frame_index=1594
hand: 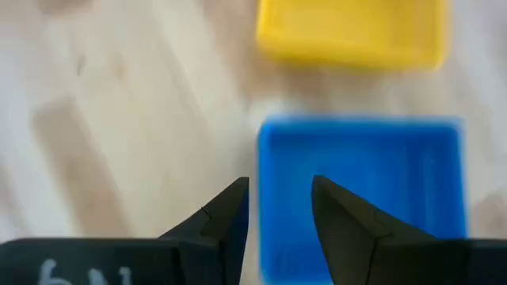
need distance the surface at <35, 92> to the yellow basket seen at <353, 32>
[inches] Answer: 12.0 inches
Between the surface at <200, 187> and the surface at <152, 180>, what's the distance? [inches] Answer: 1.7 inches
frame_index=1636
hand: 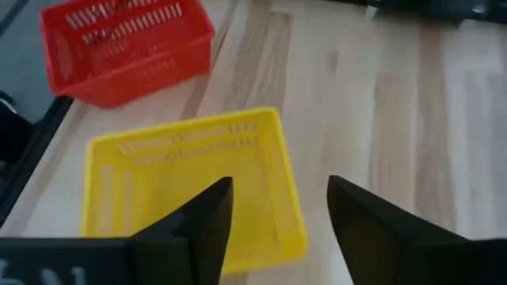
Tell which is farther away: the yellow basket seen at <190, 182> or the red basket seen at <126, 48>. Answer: the red basket
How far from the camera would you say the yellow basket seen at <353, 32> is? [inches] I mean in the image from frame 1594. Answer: 10.4 inches
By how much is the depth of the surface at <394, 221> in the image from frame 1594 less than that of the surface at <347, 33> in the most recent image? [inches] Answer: 9.2 inches
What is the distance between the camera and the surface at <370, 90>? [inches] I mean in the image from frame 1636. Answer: 10.6 inches
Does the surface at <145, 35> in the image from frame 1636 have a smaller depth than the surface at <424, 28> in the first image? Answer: no
